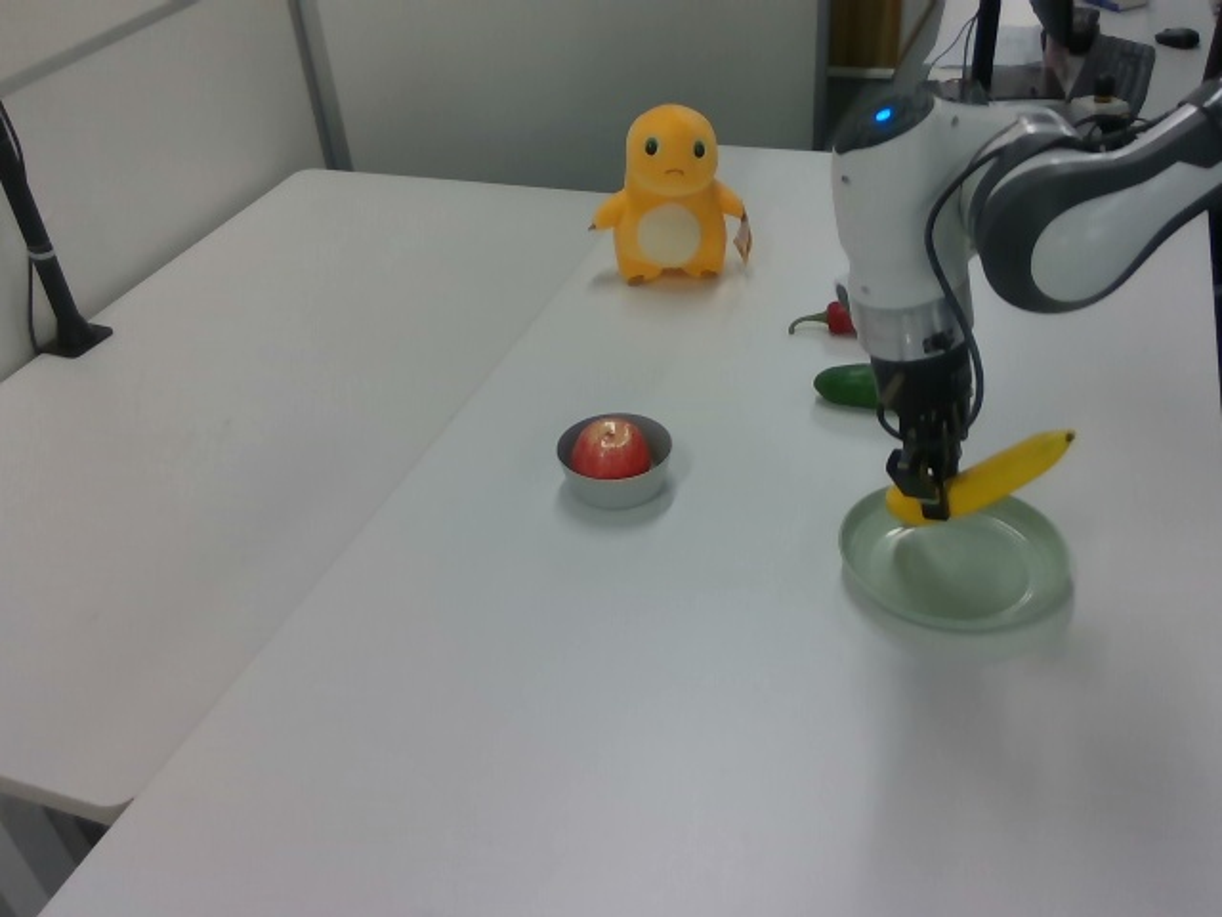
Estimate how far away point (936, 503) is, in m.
0.977
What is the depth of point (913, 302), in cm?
84.7
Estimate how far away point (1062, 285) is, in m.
0.740
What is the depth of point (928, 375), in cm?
88.8
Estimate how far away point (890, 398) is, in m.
0.918
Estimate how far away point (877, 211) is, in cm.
80.5
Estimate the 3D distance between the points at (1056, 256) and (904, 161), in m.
0.123
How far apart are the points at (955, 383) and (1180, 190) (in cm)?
22.6
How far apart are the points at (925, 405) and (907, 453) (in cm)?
4.1
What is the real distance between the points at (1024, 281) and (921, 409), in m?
0.179
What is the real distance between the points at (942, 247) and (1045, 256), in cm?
10.6
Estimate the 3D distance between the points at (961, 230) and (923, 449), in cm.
18.7
